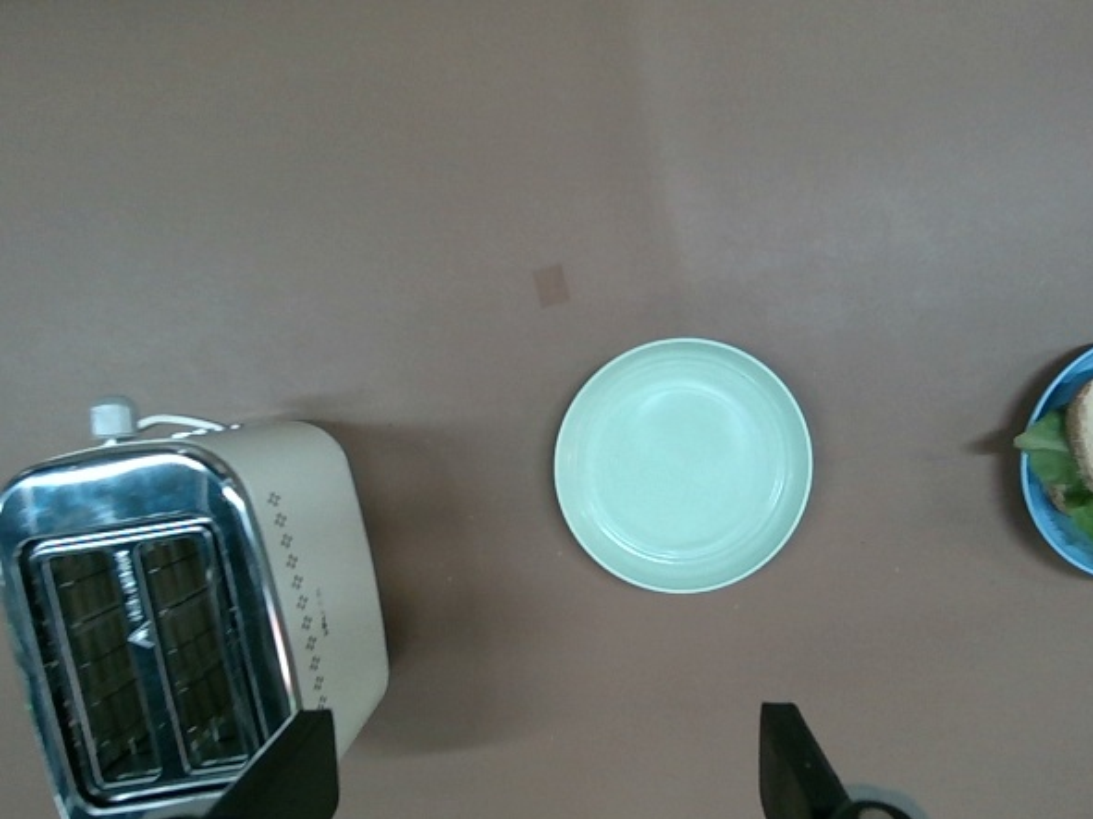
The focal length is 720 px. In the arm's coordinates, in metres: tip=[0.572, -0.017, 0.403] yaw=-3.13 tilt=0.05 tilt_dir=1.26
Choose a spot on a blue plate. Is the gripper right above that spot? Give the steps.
Blue plate: pixel (685, 461)
Spot straight below the gripper: (592, 461)
Error right in the image ≈ 0.073 m
Error up in the image ≈ -0.002 m
Image right, in the arm's axes = (cos(yaw), sin(yaw)) = (cos(-3.13), sin(-3.13)) = (-1.000, -0.012)
Image up, in the arm's axes = (-sin(yaw), cos(yaw)) = (0.012, -1.000)
Move = error right × image right + error up × image up = 0.073 × (-1.000, -0.012) + (-0.002) × (0.012, -1.000) = (-0.073, 0.001) m
Goal = tip + move = (0.572, -0.017) + (-0.073, 0.001) = (0.499, -0.016) m
Length of the move = √((-0.073)² + 0.001²) = 0.073 m
Lined up (within 0.02 m)? 0.073 ≥ 0.02, so no
